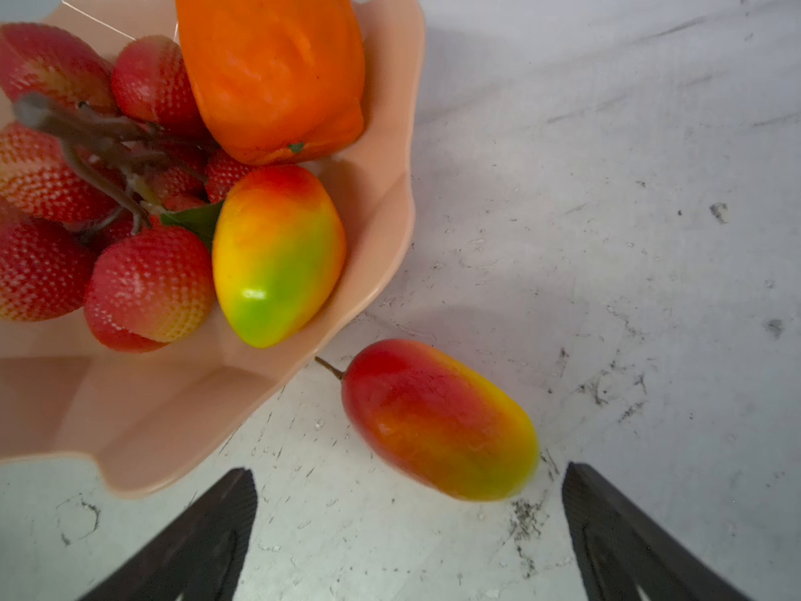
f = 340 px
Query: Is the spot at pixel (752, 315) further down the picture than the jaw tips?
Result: no
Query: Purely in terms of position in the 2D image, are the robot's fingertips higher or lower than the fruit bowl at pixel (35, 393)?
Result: lower
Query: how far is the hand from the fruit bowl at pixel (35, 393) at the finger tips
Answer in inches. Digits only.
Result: 6.2
